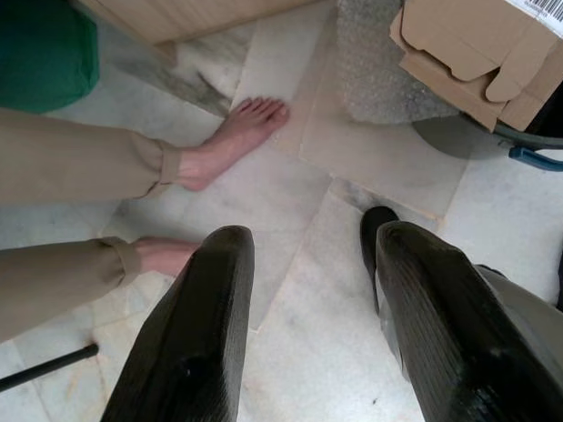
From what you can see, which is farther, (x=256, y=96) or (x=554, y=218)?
(x=256, y=96)

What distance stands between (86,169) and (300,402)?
1.683ft

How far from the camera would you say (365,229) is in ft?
2.001

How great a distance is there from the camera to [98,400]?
76.3 cm

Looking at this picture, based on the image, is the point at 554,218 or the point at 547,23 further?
the point at 554,218

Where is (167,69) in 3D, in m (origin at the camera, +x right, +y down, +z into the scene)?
(-0.222, -0.276, 0.718)

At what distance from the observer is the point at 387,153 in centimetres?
62.0

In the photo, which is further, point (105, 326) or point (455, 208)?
point (105, 326)

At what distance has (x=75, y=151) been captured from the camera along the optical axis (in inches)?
17.14

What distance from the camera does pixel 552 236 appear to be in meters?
0.558

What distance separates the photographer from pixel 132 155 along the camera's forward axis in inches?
20.12

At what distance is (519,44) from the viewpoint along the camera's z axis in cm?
31.5

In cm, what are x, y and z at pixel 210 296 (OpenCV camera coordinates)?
(-1.3, 1.5, 6.6)

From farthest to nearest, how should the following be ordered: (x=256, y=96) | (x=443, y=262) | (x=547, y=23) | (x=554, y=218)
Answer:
(x=256, y=96) > (x=554, y=218) > (x=547, y=23) > (x=443, y=262)

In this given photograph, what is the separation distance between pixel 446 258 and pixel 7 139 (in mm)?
438

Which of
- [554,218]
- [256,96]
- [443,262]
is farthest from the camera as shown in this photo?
[256,96]

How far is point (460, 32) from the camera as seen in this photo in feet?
1.051

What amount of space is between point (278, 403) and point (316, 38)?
655 millimetres

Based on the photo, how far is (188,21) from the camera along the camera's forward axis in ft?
1.889

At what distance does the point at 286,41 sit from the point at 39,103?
0.512 m

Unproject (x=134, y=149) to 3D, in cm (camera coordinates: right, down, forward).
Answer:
(-20.5, -8.5, 51.4)

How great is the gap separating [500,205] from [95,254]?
24.94 inches

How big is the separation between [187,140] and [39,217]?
1.267 ft
